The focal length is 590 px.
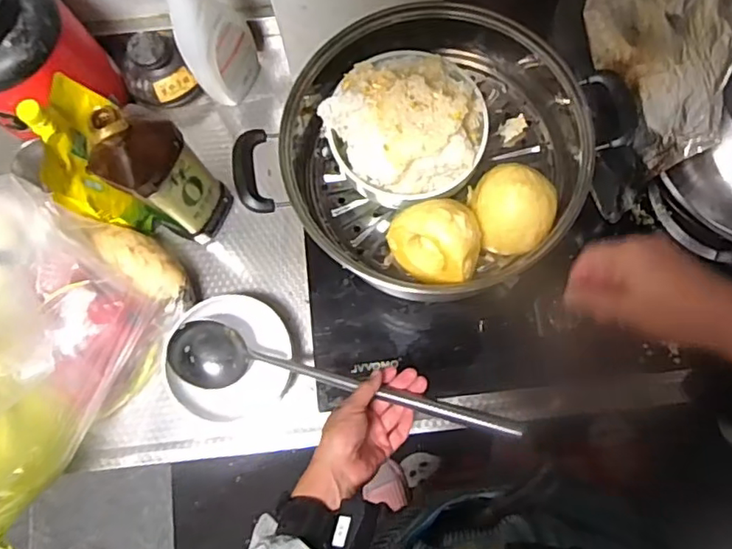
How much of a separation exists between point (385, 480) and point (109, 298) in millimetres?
882

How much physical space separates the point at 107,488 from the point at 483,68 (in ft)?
4.331

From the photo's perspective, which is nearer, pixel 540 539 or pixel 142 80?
pixel 540 539

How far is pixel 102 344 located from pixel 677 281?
0.609 meters

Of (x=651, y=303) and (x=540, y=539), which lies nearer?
(x=651, y=303)

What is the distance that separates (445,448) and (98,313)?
38.58 inches

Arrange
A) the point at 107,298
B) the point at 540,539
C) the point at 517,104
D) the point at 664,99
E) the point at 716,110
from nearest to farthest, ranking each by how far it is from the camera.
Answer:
the point at 540,539 < the point at 716,110 < the point at 664,99 < the point at 517,104 < the point at 107,298

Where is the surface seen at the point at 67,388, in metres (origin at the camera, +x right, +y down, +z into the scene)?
(-0.325, 0.125, 0.674)

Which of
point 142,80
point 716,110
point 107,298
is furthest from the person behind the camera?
point 142,80

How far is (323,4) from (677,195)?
18.54 inches

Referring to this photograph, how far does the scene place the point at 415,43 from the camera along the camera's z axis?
690mm

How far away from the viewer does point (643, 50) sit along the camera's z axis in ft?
1.794

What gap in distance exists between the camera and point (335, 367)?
744 mm

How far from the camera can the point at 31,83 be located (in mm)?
671

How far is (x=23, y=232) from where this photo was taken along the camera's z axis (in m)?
0.714

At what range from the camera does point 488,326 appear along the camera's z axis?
28.86 inches

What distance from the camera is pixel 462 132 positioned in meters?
0.548

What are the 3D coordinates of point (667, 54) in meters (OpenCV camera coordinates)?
(0.281, -0.204, 0.522)

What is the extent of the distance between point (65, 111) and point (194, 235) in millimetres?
193

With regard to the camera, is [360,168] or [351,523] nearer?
[351,523]

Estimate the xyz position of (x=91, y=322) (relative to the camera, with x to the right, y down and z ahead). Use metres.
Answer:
(-0.315, 0.056, 0.710)

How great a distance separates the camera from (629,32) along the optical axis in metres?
0.558

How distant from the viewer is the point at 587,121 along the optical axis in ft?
1.802
